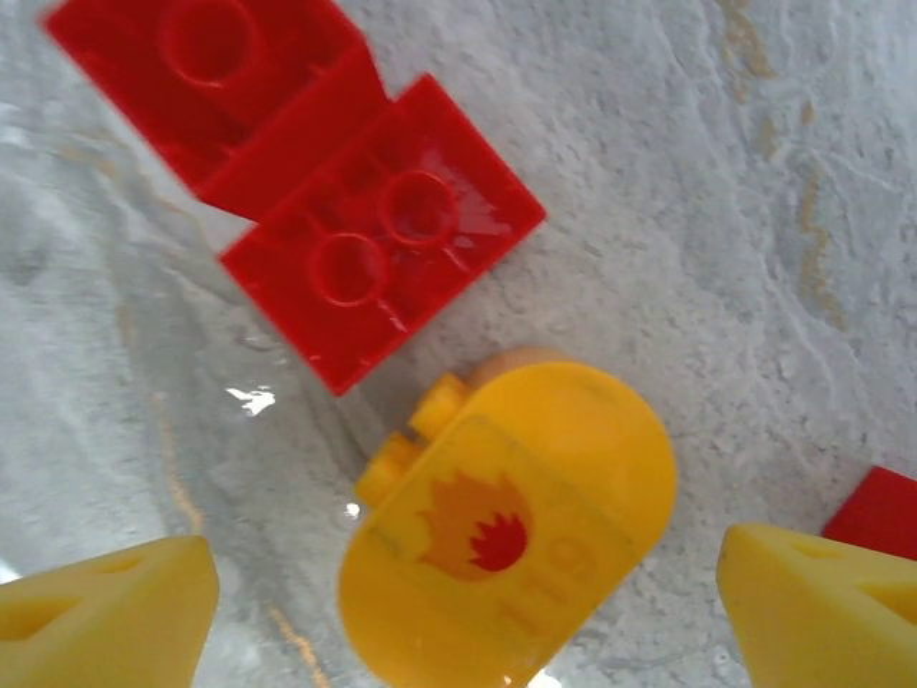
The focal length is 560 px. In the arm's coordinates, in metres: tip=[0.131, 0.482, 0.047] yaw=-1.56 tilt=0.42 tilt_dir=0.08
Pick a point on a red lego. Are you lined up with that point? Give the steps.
Red lego: pixel (877, 519)
Spot straight below the gripper: (466, 556)
Error right in the image ≈ 0.082 m
Error up in the image ≈ -0.002 m
Image right, in the arm's axes = (cos(yaw), sin(yaw)) = (cos(-1.56), sin(-1.56)) = (0.011, -1.000)
Image up, in the arm's axes = (-sin(yaw), cos(yaw)) = (1.000, 0.011)
Move = error right × image right + error up × image up = 0.082 × (0.011, -1.000) + (-0.002) × (1.000, 0.011) = (-0.001, -0.082) m
Goal = tip + move = (0.131, 0.482) + (-0.001, -0.082) = (0.130, 0.400) m
Length of the move = √((-0.001)² + (-0.082)²) = 0.082 m
Lined up (within 0.02 m)? 0.082 ≥ 0.02, so no
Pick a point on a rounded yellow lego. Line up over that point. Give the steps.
Rounded yellow lego: pixel (533, 495)
Spot straight below the gripper: (466, 556)
Error right in the image ≈ 0.011 m
Error up in the image ≈ 0.012 m
Image right, in the arm's axes = (cos(yaw), sin(yaw)) = (cos(-1.56), sin(-1.56)) = (0.011, -1.000)
Image up, in the arm's axes = (-sin(yaw), cos(yaw)) = (1.000, 0.011)
Move = error right × image right + error up × image up = 0.011 × (0.011, -1.000) + 0.012 × (1.000, 0.011) = (0.012, -0.011) m
Goal = tip + move = (0.131, 0.482) + (0.012, -0.011) = (0.143, 0.471) m
Length of the move = √(0.012² + (-0.011)²) = 0.016 m
Lined up to begin with (within 0.02 m)? 0.016 < 0.02, so yes
